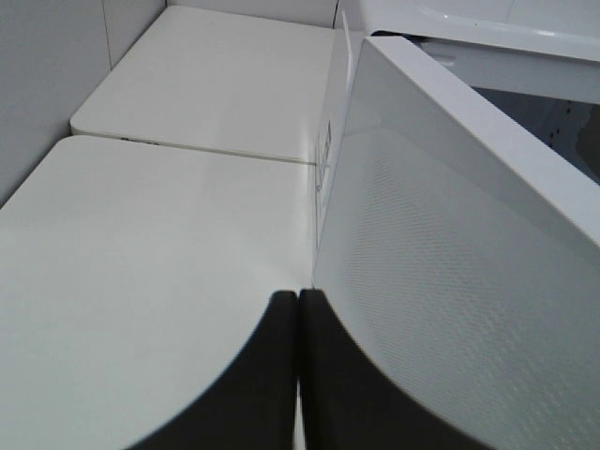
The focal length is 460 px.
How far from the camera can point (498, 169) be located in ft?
0.608

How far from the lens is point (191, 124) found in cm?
64.8

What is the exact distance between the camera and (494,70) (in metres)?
0.333

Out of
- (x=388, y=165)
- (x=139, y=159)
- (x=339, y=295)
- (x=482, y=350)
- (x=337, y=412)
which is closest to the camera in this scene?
(x=337, y=412)

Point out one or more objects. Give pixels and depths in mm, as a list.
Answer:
- open door (450, 282): 223 mm

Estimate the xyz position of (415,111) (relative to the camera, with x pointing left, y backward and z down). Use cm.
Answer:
(-6.0, -23.6, -4.7)

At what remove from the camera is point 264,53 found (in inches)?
34.10

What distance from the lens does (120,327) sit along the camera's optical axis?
38.5 cm

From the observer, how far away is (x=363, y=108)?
0.956ft

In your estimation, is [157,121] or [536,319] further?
[157,121]

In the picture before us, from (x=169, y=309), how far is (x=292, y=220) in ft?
0.545

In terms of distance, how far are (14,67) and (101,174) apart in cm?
14.2

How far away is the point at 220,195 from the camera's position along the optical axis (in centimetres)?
53.1

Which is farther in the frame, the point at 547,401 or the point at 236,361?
the point at 547,401

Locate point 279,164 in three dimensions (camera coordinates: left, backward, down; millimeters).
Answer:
(23, -590, -51)

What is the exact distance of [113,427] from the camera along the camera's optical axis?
32.2 cm

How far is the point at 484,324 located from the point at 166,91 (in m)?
0.629

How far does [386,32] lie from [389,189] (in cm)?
11.8
